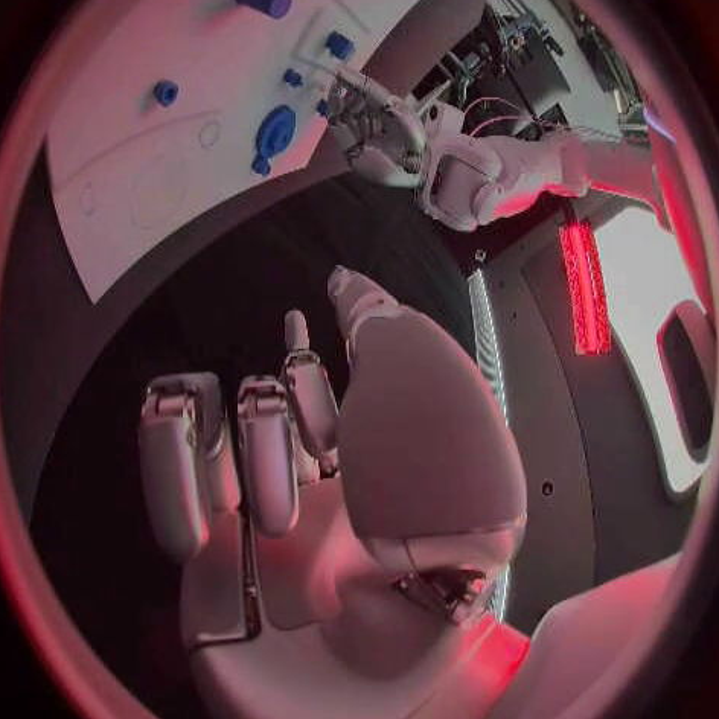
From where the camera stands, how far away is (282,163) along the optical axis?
264 mm

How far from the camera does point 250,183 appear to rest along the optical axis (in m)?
0.227

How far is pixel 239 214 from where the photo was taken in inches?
10.77

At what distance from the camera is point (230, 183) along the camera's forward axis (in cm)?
19.1

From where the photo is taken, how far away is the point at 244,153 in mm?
173

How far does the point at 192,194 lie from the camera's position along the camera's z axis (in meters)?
0.145
